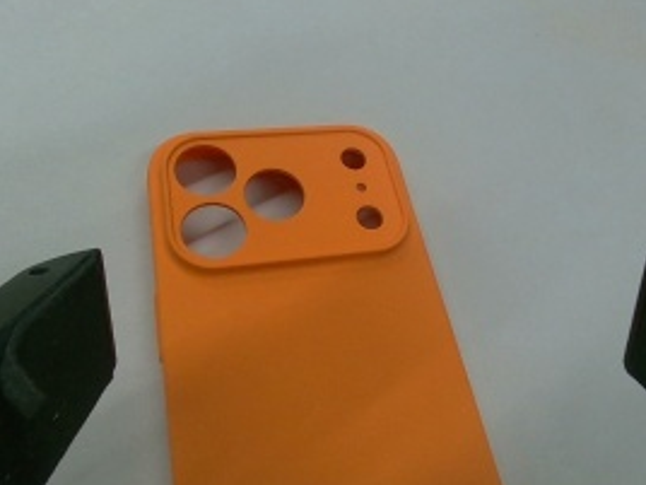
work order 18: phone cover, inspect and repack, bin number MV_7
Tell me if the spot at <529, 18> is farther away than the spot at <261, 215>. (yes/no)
Yes
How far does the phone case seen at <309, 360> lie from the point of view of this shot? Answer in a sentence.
The phone case seen at <309, 360> sits about 13.1 cm away.
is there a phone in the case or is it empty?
it's empty, since the pale surface underneath shows through the camera holes.
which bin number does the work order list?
MV_7
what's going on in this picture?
an orange phone case lies on a pale surface, with dark gripper fingers at the left and right edges.
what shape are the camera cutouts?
round
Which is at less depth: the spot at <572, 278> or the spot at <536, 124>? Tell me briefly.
Going with the spot at <572, 278>.
